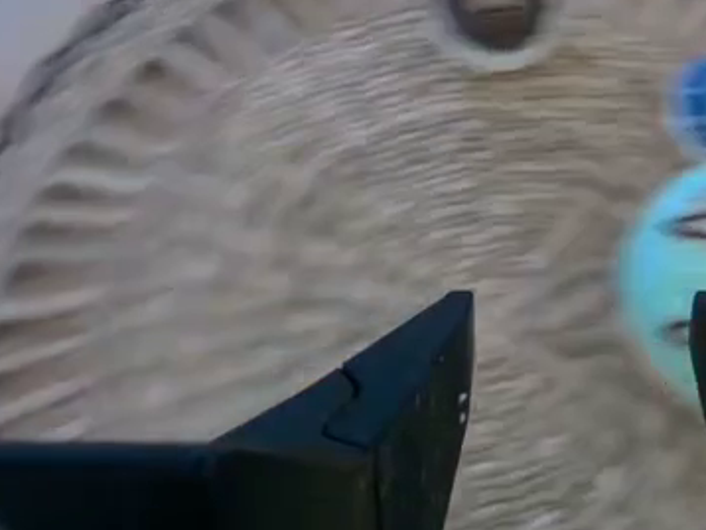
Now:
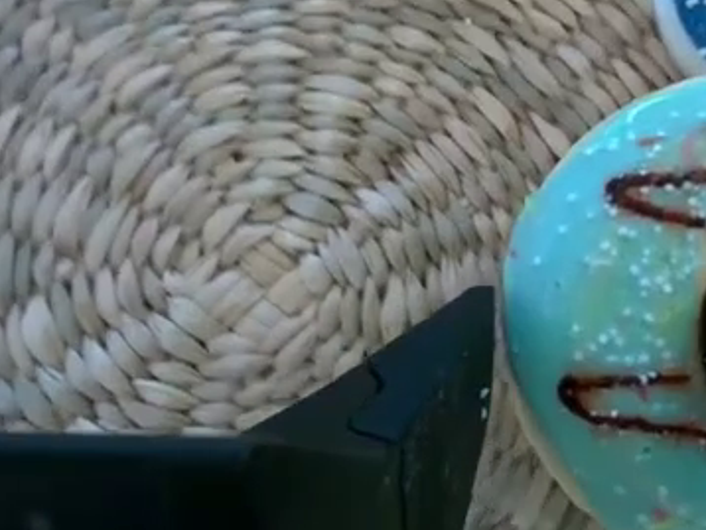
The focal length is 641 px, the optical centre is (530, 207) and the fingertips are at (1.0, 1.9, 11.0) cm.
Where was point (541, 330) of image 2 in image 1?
[642, 305]
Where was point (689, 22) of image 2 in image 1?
[693, 132]
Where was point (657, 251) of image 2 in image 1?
[699, 254]
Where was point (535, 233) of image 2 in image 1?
[633, 257]
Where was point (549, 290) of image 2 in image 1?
[645, 283]
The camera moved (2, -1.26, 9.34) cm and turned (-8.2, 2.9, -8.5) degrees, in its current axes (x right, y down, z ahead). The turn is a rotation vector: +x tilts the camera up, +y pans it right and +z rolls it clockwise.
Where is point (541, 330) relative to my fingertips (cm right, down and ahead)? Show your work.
Same point in image 1: (642, 305)
Lens distortion: small
Corrected for the turn = (642, 305) rotated by (8.2, -2.9, 8.5) degrees = (599, 225)
Shift in y = 225 − 330 = -105 px
Pixels from centre = 225 − 207 = 18 px
Depth = (focal length × move down − pixels from centre × move ahead) ÷ shift = (641 × (-1.26) − 18 × 9.34) ÷ (-105) = (-807.66 − 168.12) ÷ (-105) = -975.78 ÷ (-105) = 9.3 cm
Right of the camera = (x − centre x) × depth ÷ focal length = (541 − 530) × 9.3 ÷ 641 = 0.2 cm
Down from the camera = (y − centre y) × depth ÷ focal length = (330 − 207) × 9.3 ÷ 641 = 1.8 cm
Offset = (right, down, depth) − fingertips = (0.2, 1.8, 9.3) − (1.0, 1.9, 11.0) = (-0.8, -0.1, -1.7) cm
Between the fingers? yes
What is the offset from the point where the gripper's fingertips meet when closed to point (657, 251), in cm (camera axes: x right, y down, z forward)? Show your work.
Same point in image 1: (699, 254)
Lens distortion: small
Corrected for the turn = (699, 254) rotated by (8.2, -2.9, 8.5) degrees = (662, 184)
Shift in y = 184 − 251 = -67 px
Pixels from centre = 184 − 207 = -23 px
Depth = (focal length × move down − pixels from centre × move ahead) ÷ shift = (641 × (-1.26) − (-23) × 9.34) ÷ (-67) = (-807.66 − (-214.82)) ÷ (-67) = -592.84 ÷ (-67) = 8.8 cm
Right of the camera = (x − centre x) × depth ÷ focal length = (657 − 530) × 8.8 ÷ 641 = 1.7 cm
Down from the camera = (y − centre y) × depth ÷ focal length = (251 − 207) × 8.8 ÷ 641 = 0.6 cm
Offset = (right, down, depth) − fingertips = (1.7, 0.6, 8.8) − (1.0, 1.9, 11.0) = (0.7, -1.3, -2.2) cm
Between the fingers? no
